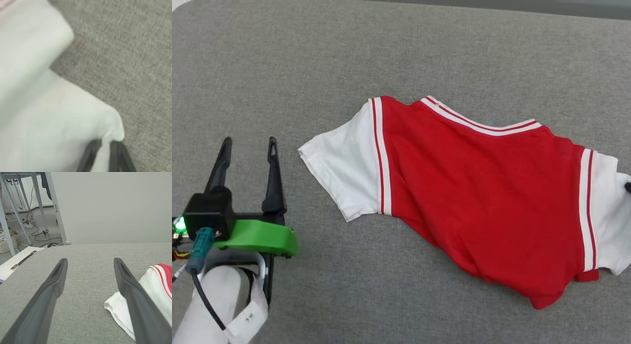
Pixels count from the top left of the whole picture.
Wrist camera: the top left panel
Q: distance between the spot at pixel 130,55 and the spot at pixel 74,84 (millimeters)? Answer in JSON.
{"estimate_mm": 23}
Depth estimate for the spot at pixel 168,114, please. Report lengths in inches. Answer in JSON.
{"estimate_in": 3.8}
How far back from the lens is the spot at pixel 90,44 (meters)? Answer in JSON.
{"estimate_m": 0.104}
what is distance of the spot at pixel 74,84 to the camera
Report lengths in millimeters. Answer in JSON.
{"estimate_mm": 101}
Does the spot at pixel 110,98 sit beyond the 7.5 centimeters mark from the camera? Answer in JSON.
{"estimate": true}
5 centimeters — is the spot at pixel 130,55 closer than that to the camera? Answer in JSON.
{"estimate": false}
